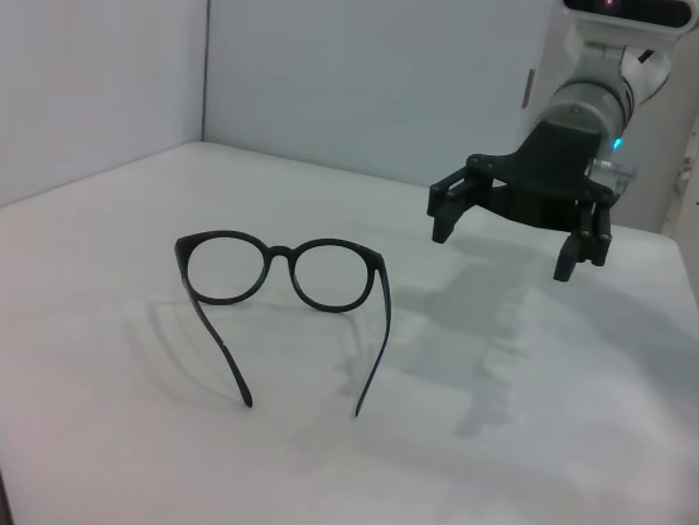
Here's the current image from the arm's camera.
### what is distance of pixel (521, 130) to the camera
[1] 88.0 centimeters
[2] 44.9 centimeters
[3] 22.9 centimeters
1

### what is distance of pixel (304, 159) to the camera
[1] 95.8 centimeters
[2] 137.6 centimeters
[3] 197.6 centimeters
1

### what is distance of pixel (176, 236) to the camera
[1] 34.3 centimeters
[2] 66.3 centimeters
2

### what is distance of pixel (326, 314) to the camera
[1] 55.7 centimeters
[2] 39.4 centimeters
1

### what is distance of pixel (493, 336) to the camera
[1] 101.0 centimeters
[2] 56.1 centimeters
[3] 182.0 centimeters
2

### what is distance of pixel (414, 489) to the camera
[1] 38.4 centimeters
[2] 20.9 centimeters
1

